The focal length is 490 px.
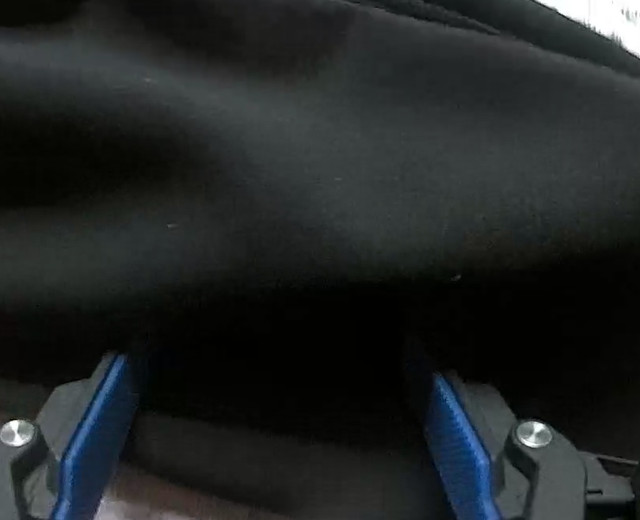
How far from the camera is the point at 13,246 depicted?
106mm

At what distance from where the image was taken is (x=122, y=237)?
0.101 metres

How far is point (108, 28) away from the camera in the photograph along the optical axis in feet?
0.381

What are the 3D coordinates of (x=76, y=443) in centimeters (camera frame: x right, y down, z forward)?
(-4.1, 3.3, 7.3)

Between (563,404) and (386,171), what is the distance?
2.91 inches

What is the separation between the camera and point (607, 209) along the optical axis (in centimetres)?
8.8

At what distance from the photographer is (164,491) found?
12.4 cm

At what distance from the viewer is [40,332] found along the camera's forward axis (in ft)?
0.355

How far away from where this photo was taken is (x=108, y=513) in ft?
0.405

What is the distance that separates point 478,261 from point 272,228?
4.1 cm

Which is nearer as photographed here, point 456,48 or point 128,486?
point 456,48

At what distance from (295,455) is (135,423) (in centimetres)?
4.3

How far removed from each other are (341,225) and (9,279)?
3.25 inches

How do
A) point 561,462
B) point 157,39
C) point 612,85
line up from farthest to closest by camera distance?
point 157,39, point 612,85, point 561,462

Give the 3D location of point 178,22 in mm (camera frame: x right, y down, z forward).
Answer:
(-37, -63, 115)

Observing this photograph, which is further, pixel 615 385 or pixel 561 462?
pixel 615 385

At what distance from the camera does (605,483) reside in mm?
72

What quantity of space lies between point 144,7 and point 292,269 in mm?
86

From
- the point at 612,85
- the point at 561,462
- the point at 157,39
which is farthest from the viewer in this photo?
the point at 157,39

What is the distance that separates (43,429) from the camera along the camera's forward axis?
0.074 metres

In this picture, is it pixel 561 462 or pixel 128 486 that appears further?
pixel 128 486

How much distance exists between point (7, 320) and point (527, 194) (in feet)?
0.415

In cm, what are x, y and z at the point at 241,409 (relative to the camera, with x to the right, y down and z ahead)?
(-1.9, 3.8, 11.6)
